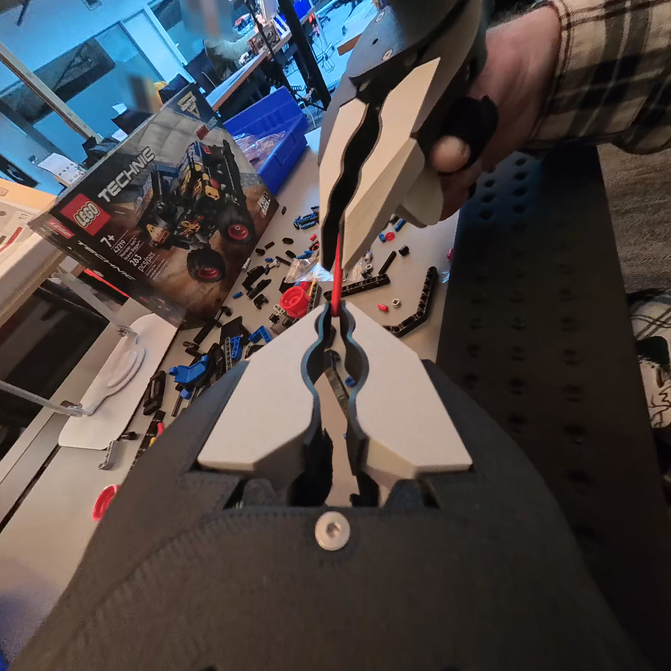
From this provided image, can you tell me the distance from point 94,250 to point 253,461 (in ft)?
1.135

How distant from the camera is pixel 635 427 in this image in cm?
12.7

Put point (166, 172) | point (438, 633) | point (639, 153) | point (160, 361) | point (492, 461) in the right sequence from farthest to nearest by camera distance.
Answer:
point (160, 361) > point (166, 172) > point (639, 153) > point (492, 461) > point (438, 633)

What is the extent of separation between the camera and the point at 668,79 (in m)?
0.165

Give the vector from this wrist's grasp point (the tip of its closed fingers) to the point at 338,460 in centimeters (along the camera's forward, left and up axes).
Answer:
(5.2, -0.2, -10.6)

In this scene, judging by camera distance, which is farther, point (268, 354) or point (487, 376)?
point (487, 376)

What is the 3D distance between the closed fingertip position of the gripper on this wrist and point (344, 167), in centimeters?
7.5

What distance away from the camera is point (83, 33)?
16.003 feet

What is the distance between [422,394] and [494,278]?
0.525 ft

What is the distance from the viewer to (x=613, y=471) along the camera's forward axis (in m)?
0.123

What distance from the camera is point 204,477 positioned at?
0.061m

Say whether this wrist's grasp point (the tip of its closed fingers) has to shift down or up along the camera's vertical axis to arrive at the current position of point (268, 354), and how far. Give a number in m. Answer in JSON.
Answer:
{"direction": "down", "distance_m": 0.022}

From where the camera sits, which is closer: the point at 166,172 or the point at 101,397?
the point at 166,172

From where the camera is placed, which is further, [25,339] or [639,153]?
[25,339]

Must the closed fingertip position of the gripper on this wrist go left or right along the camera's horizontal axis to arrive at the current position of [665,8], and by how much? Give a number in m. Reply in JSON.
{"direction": "right", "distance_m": 0.176}

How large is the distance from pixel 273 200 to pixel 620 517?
0.539 metres

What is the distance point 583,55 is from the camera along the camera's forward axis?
16.5 centimetres

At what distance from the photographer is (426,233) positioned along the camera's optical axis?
11.38 inches

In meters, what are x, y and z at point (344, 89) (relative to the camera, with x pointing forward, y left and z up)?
(0.174, -0.006, 0.152)

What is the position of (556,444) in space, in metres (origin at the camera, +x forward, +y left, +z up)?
(0.136, -0.107, -0.053)

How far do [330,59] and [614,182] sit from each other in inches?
180.40

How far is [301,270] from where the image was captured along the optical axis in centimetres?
33.8

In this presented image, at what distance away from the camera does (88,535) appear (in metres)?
0.280

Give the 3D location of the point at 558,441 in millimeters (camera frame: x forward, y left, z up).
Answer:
(137, -108, -52)

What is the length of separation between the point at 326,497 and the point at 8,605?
1.198 ft

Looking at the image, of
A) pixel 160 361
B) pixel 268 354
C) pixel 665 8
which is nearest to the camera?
pixel 268 354

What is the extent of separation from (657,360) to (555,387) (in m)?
0.115
